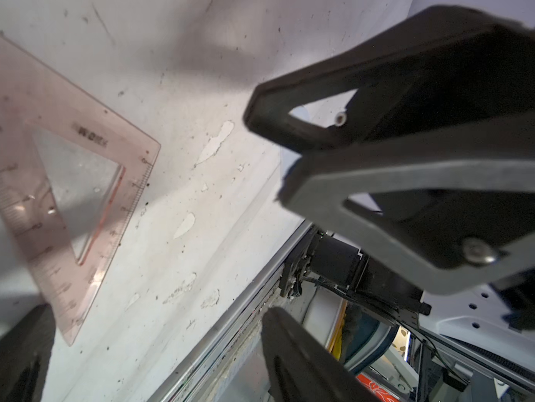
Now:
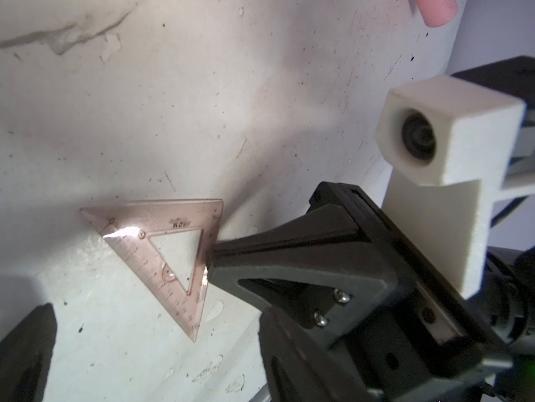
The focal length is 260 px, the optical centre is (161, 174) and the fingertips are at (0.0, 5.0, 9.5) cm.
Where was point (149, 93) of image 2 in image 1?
out of view
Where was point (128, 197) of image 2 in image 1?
[23, 39]
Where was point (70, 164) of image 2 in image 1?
out of view
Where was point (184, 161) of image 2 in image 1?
out of view
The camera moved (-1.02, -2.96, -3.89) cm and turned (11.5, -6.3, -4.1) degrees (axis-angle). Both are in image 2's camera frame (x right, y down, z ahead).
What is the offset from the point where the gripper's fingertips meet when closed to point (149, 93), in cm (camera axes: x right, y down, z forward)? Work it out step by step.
Match in image 1: out of view, so can't triangulate
Depth by eye ≈ 10.8 cm
Right of the camera ≈ -0.5 cm
Down from the camera ≈ -3.1 cm
Offset = (right, down, depth) - fingertips = (-0.5, -3.1, 10.8) - (0.0, 5.0, 9.5) = (-0.5, -8.1, 1.3) cm
Would the fingertips close on that exact spot? no
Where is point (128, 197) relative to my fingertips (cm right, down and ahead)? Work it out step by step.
Match in image 1: (23, 39)
Lens distortion: small
Corrected for the turn = (23, 39) rotated by (-11.5, 6.3, 4.1) degrees = (74, 97)
Disparity in y = 97 - 197 = -100 px
Pixels from centre = 97 - 174 = -77 px
Depth = (focal length * move down - pixels from centre * move ahead) / disparity = (260 * (-2.96) - (-77) * (-3.89)) / (-100) = (-769.6 - 299.53) / (-100) = -1069.13 / (-100) = 10.7 cm
Right of the camera = (x - centre x) * depth / focal length = (128 - 161) * 10.7 / 260 = -1.4 cm
Down from the camera = (y - centre y) * depth / focal length = (197 - 174) * 10.7 / 260 = 0.9 cm
Offset = (right, down, depth) - fingertips = (-1.4, 0.9, 10.7) - (0.0, 5.0, 9.5) = (-1.4, -4.1, 1.2) cm
Would the fingertips close on that exact spot? no
